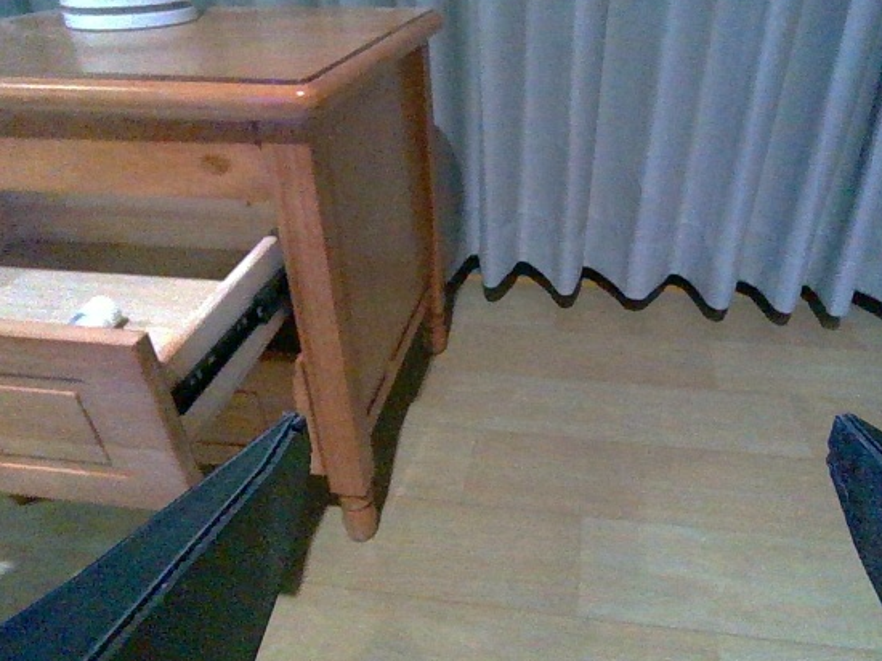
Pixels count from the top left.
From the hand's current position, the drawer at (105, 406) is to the left.
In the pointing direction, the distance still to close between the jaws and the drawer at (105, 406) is 20.4 centimetres.
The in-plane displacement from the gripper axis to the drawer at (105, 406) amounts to 24.1 centimetres left and 16.6 centimetres down.
